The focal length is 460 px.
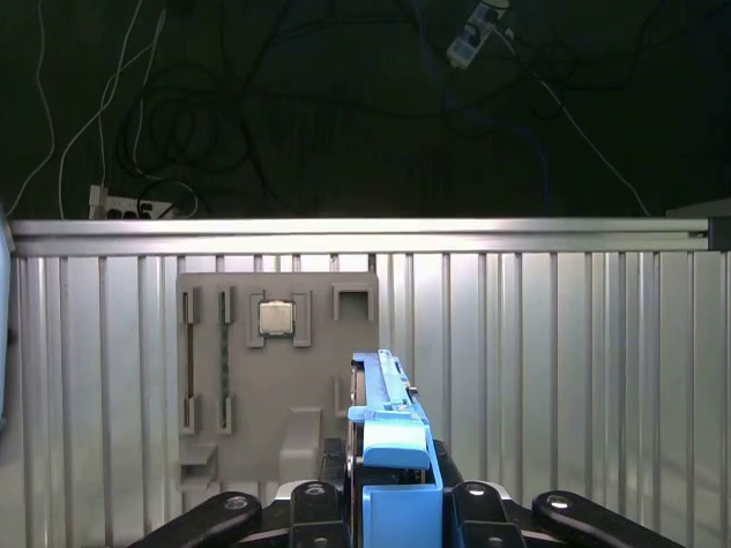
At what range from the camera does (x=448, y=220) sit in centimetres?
48.8

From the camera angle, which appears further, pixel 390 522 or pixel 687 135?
pixel 687 135

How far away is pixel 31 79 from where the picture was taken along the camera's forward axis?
127.2 cm

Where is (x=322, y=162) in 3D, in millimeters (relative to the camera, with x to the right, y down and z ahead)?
(-122, -318, 1303)

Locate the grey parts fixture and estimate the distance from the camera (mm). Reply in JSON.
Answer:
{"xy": [261, 380], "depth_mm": 465}

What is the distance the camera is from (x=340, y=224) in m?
0.48

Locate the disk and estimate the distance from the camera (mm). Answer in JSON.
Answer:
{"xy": [383, 402], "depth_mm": 148}

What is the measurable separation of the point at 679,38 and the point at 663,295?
4.150ft

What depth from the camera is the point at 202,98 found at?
4.223 feet

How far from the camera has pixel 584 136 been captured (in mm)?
1343

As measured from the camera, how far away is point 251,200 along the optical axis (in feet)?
4.24

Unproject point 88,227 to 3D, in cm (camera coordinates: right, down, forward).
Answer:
(-28.5, -4.7, 46.5)

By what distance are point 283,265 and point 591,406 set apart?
1.218ft

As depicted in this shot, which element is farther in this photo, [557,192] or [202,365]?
[557,192]

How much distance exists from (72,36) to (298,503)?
1597 mm

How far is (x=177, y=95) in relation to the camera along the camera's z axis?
1285 millimetres

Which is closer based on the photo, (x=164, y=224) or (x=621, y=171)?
(x=164, y=224)

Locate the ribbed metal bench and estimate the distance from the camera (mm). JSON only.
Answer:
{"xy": [572, 380], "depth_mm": 500}

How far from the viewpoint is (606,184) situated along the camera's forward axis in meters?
1.35

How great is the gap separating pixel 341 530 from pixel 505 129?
1388mm
